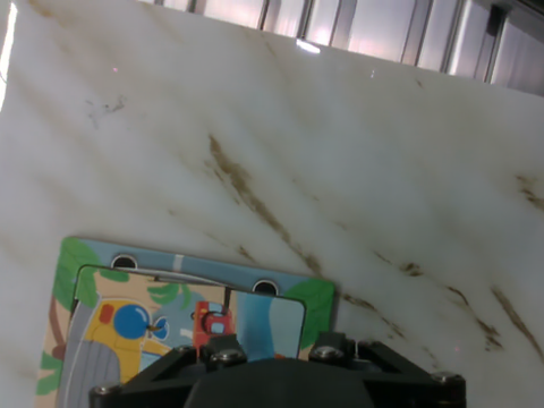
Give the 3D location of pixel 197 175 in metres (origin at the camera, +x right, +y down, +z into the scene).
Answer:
(-0.040, -0.016, 0.279)

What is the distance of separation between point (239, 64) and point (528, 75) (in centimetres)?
15.8

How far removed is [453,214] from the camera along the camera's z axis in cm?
27.5

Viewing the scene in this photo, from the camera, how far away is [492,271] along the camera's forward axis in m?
0.274

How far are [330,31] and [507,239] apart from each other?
14.8cm

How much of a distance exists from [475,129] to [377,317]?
0.376 ft

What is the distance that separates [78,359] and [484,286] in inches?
8.67

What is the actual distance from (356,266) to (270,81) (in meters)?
0.111

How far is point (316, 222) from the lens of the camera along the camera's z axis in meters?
0.277

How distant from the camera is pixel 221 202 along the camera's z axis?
27.9 centimetres

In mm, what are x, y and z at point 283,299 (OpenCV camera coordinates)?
(6, 51, 273)

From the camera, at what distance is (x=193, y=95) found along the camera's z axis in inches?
11.00

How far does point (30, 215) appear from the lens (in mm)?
282

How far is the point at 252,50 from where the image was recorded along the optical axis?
10.96 inches

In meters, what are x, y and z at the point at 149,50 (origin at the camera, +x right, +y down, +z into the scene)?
(-0.067, -0.083, 0.280)

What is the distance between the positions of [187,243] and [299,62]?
0.115 meters

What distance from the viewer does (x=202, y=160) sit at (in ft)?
0.916

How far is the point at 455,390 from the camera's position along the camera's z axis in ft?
0.400
